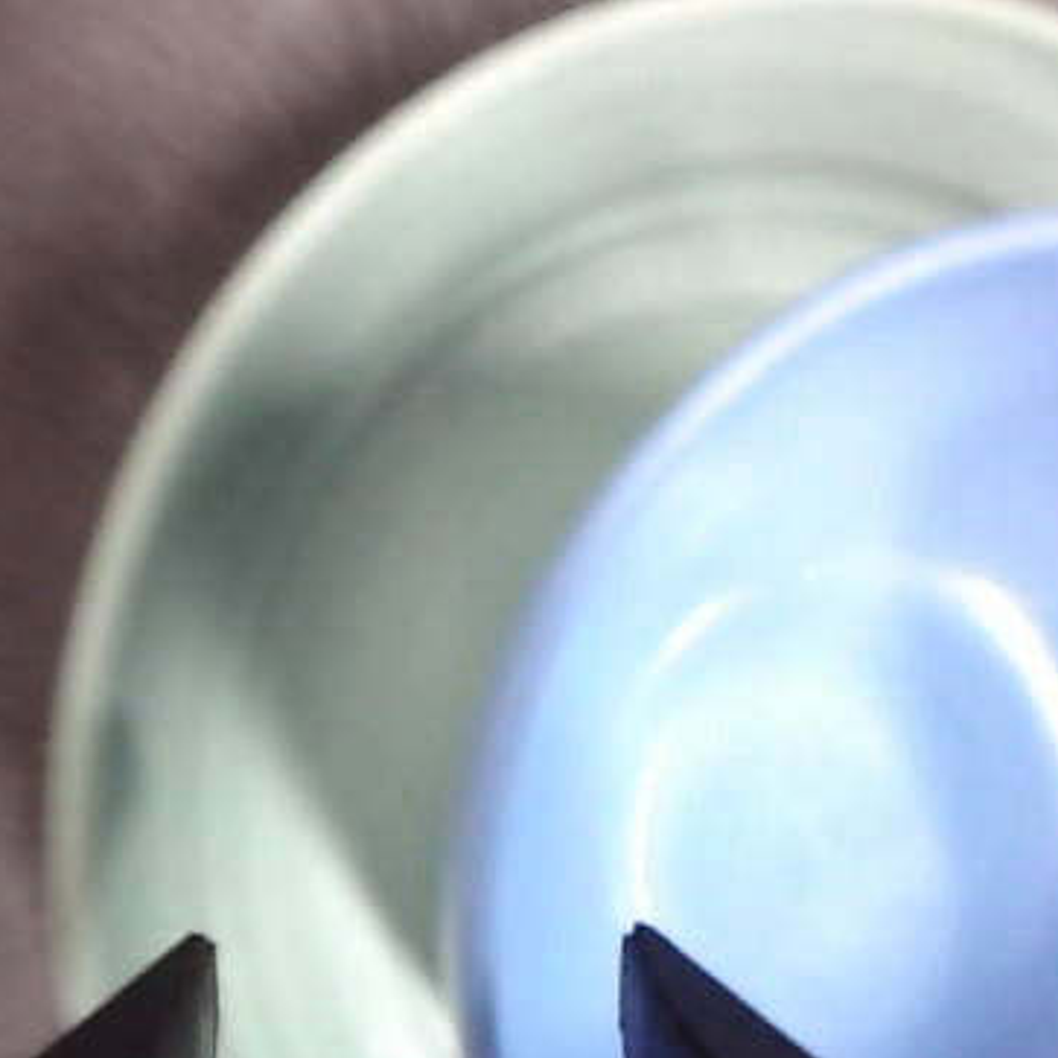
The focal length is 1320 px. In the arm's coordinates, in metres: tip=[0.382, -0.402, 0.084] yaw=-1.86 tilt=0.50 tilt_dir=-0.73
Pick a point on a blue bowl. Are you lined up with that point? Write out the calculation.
Blue bowl: pixel (916, 692)
Spot straight below the gripper: (352, 920)
Offset right in the image ≈ 0.076 m
Offset up in the image ≈ 0.029 m
Image right, in the arm's axes = (cos(yaw), sin(yaw)) = (cos(-1.86), sin(-1.86)) = (-0.285, -0.958)
Image up, in the arm's axes = (-sin(yaw), cos(yaw)) = (0.958, -0.285)
Move = offset right · image right + offset up · image up = 0.076 · (-0.285, -0.958) + 0.029 · (0.958, -0.285) = (0.006, -0.081) m
Goal = tip + move = (0.382, -0.402) + (0.006, -0.081) = (0.388, -0.483) m
Length of the move = √(0.006² + (-0.081)²) = 0.081 m
Lined up (within 0.02 m)? 0.081 ≥ 0.02, so no
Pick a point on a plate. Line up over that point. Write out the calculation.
Plate: pixel (444, 345)
Spot straight below the gripper: (352, 920)
Offset right in the image ≈ 0.009 m
Offset up in the image ≈ 0.072 m
Image right, in the arm's axes = (cos(yaw), sin(yaw)) = (cos(-1.86), sin(-1.86)) = (-0.285, -0.958)
Image up, in the arm's axes = (-sin(yaw), cos(yaw)) = (0.958, -0.285)
Move = offset right · image right + offset up · image up = 0.009 · (-0.285, -0.958) + 0.072 · (0.958, -0.285) = (0.066, -0.029) m
Goal = tip + move = (0.382, -0.402) + (0.066, -0.029) = (0.448, -0.431) m
Length of the move = √(0.066² + (-0.029)²) = 0.072 m
Lined up before the move (within 0.02 m)? 0.072 ≥ 0.02, so no
